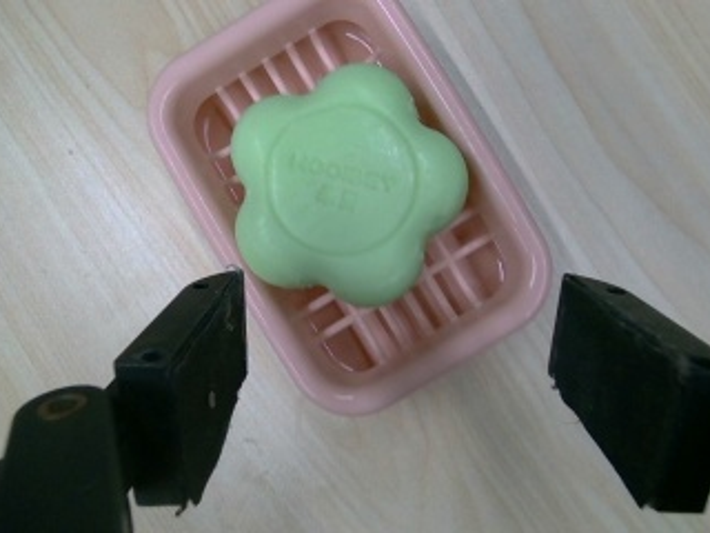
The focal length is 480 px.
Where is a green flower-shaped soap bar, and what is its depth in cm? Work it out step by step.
Pixel: (353, 176)
Endpoints: (350, 65), (350, 300)
Apparent size = 300 - 65 = 235 px
Physical size ≈ 6.1 cm
Depth = focal length * physical size / apparent size = 480 * 6.1 / 235 = 12.5 cm
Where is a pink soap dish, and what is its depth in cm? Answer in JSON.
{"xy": [360, 356], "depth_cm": 15.5}
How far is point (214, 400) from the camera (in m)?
0.078
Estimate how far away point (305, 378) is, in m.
0.142
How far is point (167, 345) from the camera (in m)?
0.069
